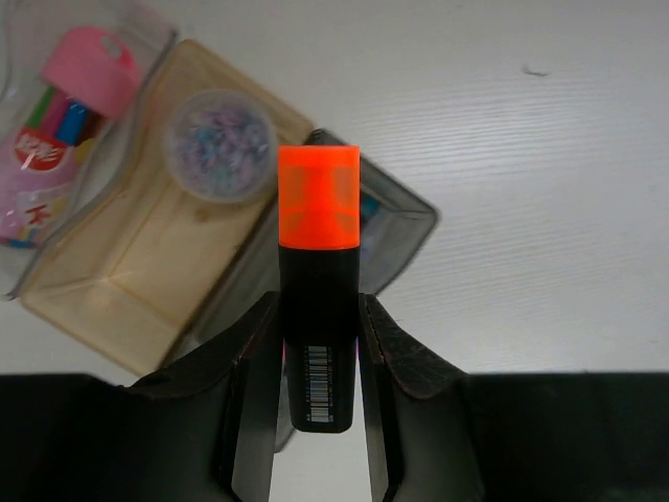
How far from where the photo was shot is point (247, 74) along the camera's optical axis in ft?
0.849

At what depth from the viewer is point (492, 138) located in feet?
0.889

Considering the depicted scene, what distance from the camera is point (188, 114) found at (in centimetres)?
20.7

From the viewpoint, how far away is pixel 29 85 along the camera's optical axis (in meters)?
0.215

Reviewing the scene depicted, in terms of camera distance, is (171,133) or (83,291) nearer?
(171,133)

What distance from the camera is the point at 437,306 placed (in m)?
0.282

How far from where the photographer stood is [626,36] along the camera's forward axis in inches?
10.51

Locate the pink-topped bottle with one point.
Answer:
(63,116)

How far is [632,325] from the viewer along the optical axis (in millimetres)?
291

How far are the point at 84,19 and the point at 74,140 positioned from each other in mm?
86

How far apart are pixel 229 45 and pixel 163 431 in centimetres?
26.4

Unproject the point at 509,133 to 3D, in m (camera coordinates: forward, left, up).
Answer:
(0.271, -0.115, 0.082)

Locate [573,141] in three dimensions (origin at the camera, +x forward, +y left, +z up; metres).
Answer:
(0.274, -0.159, 0.078)

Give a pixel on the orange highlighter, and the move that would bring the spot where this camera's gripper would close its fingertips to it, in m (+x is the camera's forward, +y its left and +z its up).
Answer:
(319, 263), offset (-0.023, 0.000, 0.014)

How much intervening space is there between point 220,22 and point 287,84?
0.184 feet

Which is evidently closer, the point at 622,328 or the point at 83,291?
the point at 83,291

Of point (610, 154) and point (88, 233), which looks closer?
point (88, 233)

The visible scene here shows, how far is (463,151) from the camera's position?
271 mm

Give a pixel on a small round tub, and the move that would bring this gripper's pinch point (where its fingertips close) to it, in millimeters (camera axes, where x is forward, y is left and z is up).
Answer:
(222, 146), offset (64, 55, 74)

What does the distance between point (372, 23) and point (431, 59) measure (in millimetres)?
44
